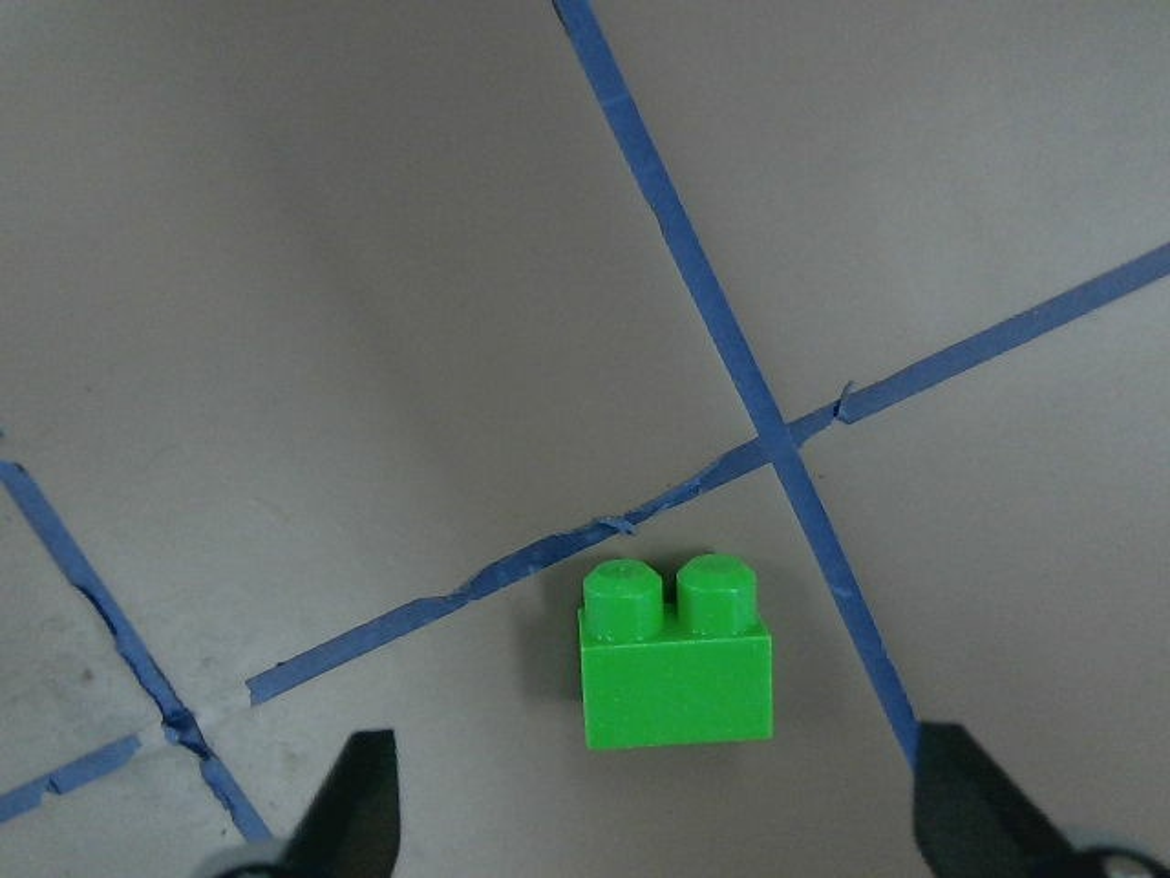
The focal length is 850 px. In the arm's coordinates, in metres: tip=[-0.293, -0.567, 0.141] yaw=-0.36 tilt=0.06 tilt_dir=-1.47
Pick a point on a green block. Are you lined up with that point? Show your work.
Green block: pixel (671, 672)
Where the gripper would land: (612, 536)
Offset right in the image: about 0.018 m
Offset up in the image: about -0.038 m
Image right, in the arm's axes = (cos(yaw), sin(yaw)) = (cos(-0.36), sin(-0.36)) = (0.936, -0.352)
Image up, in the arm's axes = (-sin(yaw), cos(yaw)) = (0.352, 0.936)
Move = offset right * image right + offset up * image up = 0.018 * (0.936, -0.352) + (-0.038) * (0.352, 0.936) = (0.003, -0.042) m
Target = tip + move = (-0.293, -0.567) + (0.003, -0.042) = (-0.290, -0.609) m
Distance to move = sqrt(0.003^2 + (-0.042)^2) = 0.042 m
Lined up (within 0.02 m)? 0.042 >= 0.02, so no
